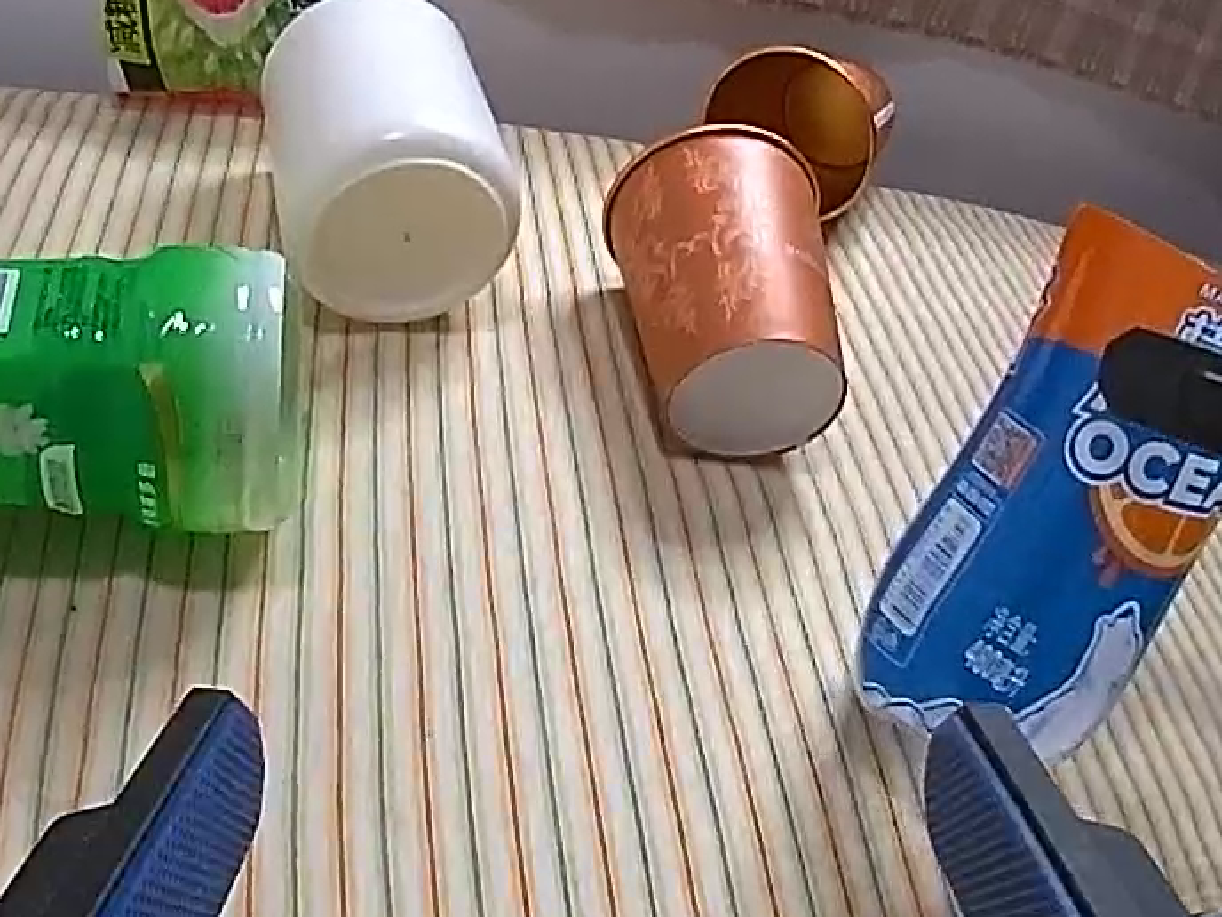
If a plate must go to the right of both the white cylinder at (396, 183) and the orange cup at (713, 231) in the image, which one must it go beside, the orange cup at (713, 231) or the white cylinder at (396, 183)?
the orange cup
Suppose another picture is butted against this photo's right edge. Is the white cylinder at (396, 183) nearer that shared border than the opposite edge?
no
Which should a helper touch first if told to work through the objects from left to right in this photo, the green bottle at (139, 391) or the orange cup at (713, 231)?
the green bottle
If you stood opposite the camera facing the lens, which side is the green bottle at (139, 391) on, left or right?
right
